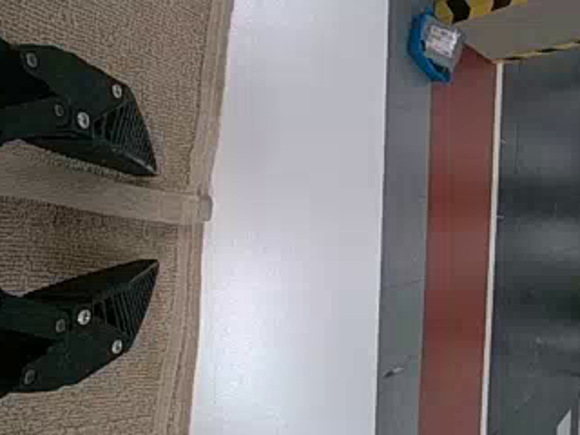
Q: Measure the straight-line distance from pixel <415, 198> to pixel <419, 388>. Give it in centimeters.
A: Approximately 100.3 centimeters
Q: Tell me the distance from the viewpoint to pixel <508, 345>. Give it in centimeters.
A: Approximately 295.5 centimeters
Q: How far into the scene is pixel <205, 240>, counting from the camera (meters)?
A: Approximately 0.250 meters
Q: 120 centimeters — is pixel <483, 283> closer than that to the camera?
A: No
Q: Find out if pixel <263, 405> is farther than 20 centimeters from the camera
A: Yes
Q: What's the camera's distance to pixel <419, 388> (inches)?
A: Approximately 80.8 inches
